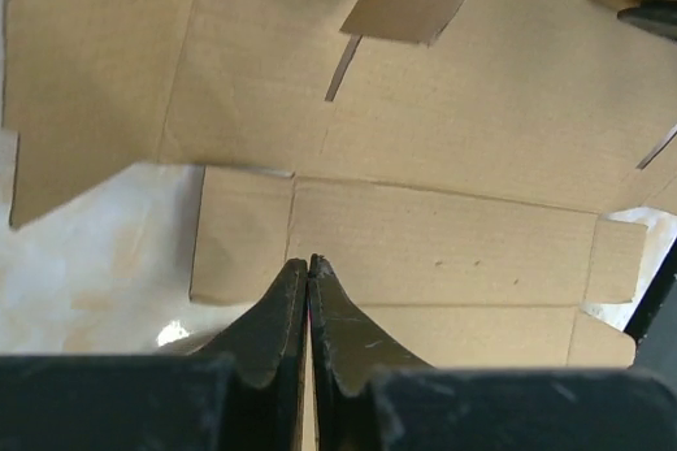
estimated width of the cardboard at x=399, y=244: 0.050 metres.
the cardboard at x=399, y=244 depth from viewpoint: 0.211 metres.
